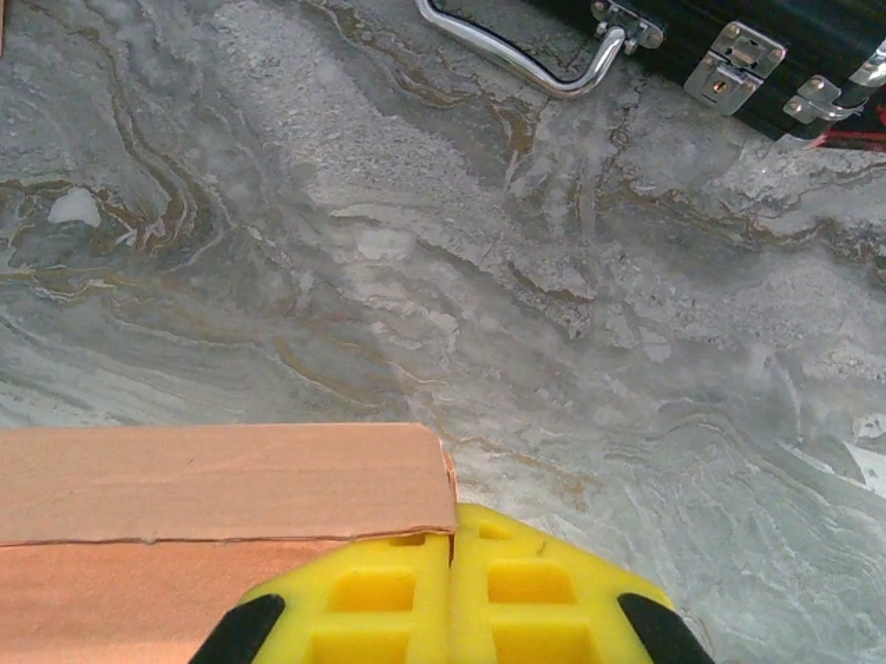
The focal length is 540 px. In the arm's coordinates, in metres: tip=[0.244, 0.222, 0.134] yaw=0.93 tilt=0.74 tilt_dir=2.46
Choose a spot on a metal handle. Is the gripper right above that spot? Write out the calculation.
Metal handle: pixel (485, 42)
Going straight down, the gripper lands at: (438, 515)
Gap right in the image: about 0.025 m
Gap up in the image: about 0.213 m
Image right, in the arm's axes = (cos(yaw), sin(yaw)) = (cos(0.93), sin(0.93)) = (0.598, 0.802)
Image up, in the arm's axes = (-sin(yaw), cos(yaw)) = (-0.802, 0.598)
Move = gap right * image right + gap up * image up = 0.025 * (0.598, 0.802) + 0.213 * (-0.802, 0.598) = (-0.156, 0.147) m
New position = tip + move = (0.244, 0.222) + (-0.156, 0.147) = (0.088, 0.369) m
Distance to move = sqrt((-0.156)^2 + 0.147^2) = 0.214 m
Lined up (within 0.02 m)? 0.214 >= 0.02, so no
